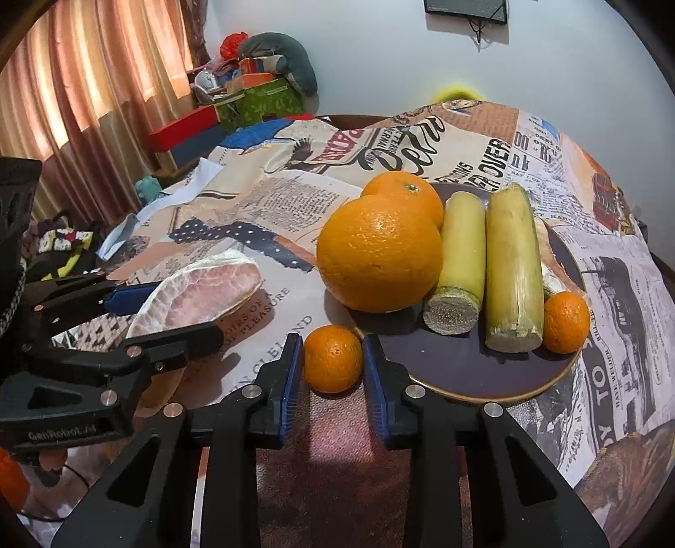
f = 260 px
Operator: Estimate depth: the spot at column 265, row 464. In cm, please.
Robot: 10.0
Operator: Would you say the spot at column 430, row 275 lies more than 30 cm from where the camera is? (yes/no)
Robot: no
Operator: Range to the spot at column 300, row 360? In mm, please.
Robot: 105
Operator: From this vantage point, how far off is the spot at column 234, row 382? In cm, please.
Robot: 13.3
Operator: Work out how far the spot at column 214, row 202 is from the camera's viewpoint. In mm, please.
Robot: 315
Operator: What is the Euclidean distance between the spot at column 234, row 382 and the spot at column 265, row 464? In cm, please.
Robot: 5.1
